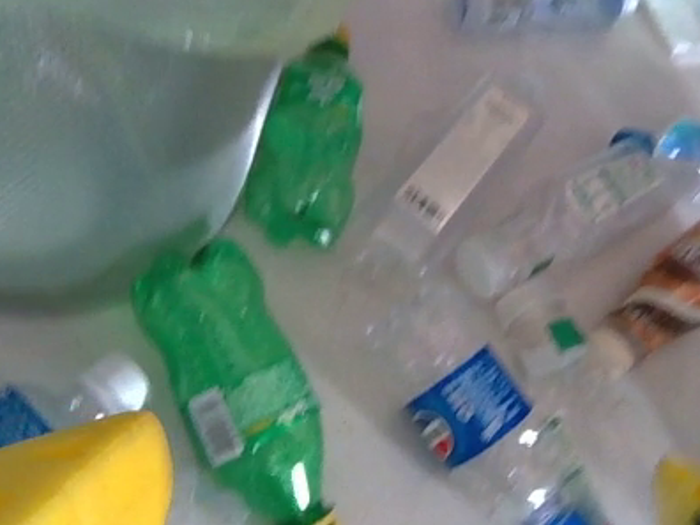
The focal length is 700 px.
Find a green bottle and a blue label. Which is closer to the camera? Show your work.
Green bottle: pixel (243, 391), depth ~ 31.3 cm
Blue label: pixel (474, 405), depth ~ 35.0 cm
Comparison: 31.3 < 35.0
Closer: green bottle
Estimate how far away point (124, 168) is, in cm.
26.0
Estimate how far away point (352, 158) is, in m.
0.426
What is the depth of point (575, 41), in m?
0.622
